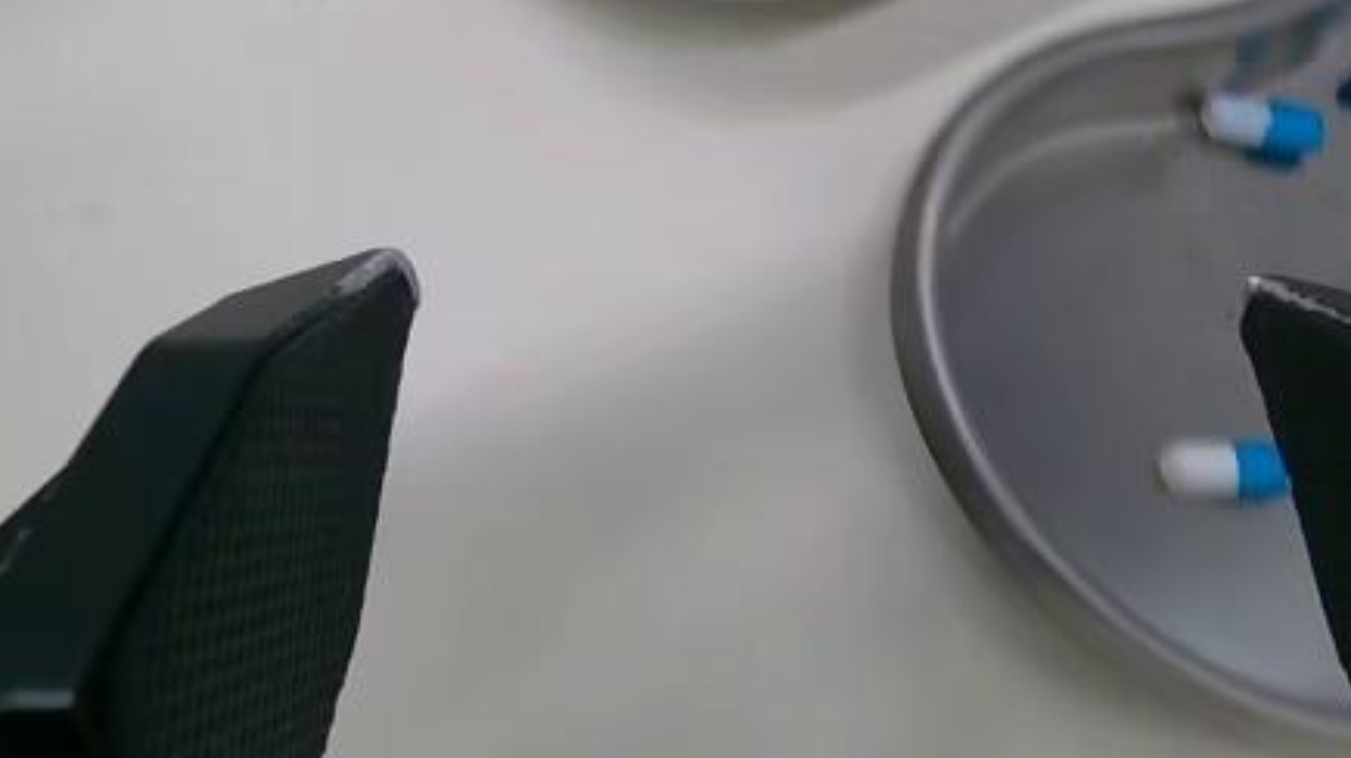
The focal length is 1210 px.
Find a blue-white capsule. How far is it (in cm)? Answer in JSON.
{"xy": [1268, 125], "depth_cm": 20.4}
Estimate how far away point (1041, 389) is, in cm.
19.0
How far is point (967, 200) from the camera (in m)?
0.198
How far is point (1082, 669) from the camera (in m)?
0.173
